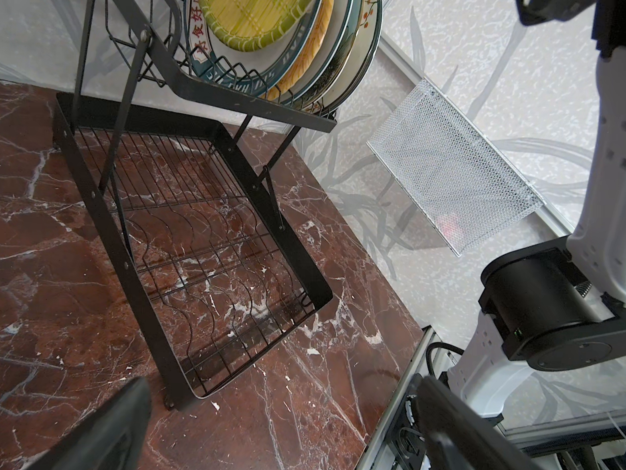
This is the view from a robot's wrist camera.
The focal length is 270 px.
Query: From what the wrist cam shows, up or down to be dead-on the plate @ x=247, y=24?
Result: up
Query: Horizontally speaking, is the plate @ x=247, y=24 right of the tool tip?
Result: No
Query: How far must the fingertips go to be at the dish rack @ x=223, y=282? (Unit: cm)
Result: 34.9
